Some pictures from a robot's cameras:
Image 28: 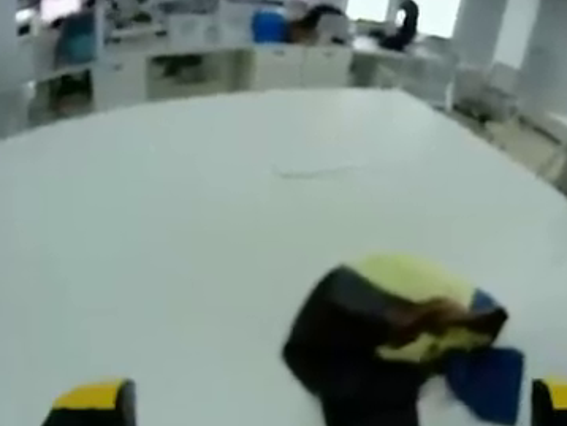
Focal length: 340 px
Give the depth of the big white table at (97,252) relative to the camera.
45 cm.
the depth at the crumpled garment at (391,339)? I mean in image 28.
30 cm.
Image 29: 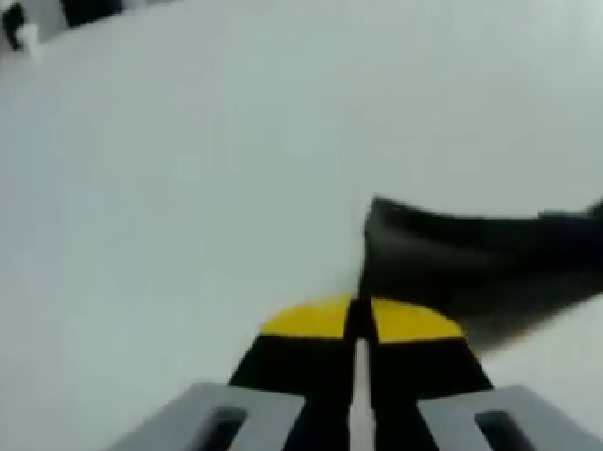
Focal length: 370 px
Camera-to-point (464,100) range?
27 cm.
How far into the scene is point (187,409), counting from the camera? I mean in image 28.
28 cm.
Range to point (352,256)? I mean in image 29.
19 cm.
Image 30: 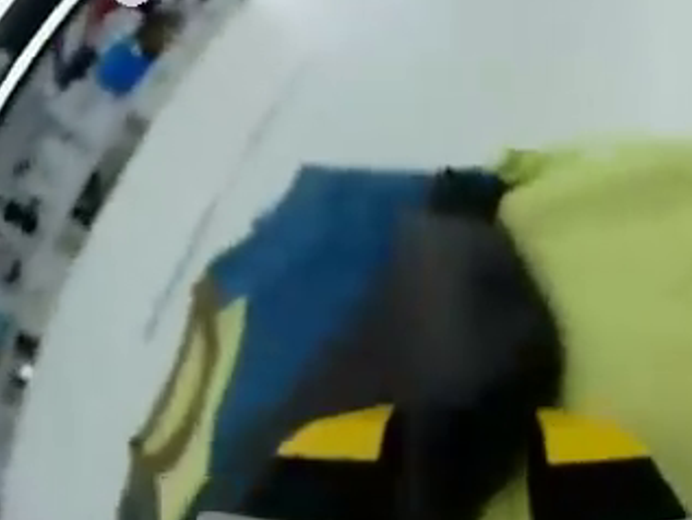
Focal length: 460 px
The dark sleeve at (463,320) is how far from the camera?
13 cm.
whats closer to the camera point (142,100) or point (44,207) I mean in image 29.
Point (44,207).
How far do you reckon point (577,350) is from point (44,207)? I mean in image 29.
38 cm.
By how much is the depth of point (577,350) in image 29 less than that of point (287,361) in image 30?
8 cm.
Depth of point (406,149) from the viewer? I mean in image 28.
80 cm.
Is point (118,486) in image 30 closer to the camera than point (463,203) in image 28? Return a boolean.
True
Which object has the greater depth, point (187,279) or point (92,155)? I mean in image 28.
Point (92,155).
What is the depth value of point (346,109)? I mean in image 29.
29 cm.
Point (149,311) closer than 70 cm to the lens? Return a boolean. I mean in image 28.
True
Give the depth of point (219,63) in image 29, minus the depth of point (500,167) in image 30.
23 cm.
